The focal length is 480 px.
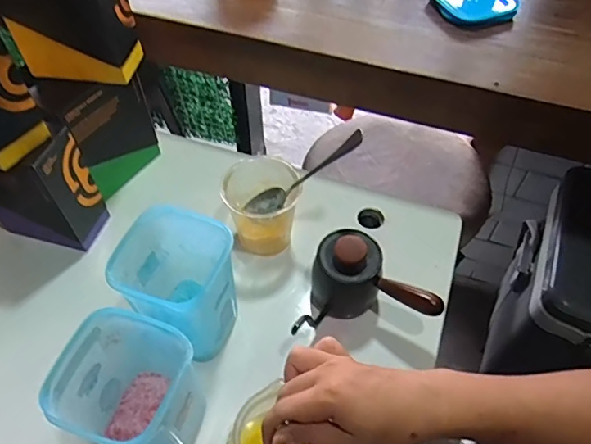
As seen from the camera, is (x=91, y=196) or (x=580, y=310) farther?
(x=580, y=310)

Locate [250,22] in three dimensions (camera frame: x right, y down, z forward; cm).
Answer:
(-5.8, -26.0, 62.9)

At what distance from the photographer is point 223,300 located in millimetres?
492

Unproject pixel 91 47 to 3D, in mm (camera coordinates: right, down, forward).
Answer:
(-218, -186, 515)

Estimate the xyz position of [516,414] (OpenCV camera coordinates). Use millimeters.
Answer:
(163, 141, 354)

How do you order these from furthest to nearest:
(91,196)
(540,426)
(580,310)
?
(580,310)
(91,196)
(540,426)

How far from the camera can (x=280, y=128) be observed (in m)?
2.127

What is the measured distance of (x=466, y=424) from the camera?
0.353m

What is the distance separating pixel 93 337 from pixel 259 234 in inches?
8.91

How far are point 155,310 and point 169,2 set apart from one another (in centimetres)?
43.9

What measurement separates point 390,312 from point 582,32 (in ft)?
1.405

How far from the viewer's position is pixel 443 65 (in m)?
0.571

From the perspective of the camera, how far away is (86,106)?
0.563 m

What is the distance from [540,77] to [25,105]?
552 mm

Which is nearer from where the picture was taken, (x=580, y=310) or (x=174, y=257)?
(x=174, y=257)

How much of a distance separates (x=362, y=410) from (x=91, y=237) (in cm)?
43.0

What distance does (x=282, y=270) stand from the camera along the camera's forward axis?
0.603 metres

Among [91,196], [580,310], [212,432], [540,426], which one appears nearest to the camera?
[540,426]

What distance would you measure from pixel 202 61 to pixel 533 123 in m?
0.441

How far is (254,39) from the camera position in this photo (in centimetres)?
59.9

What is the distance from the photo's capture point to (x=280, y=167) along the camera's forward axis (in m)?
0.573

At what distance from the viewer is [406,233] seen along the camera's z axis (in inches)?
25.09
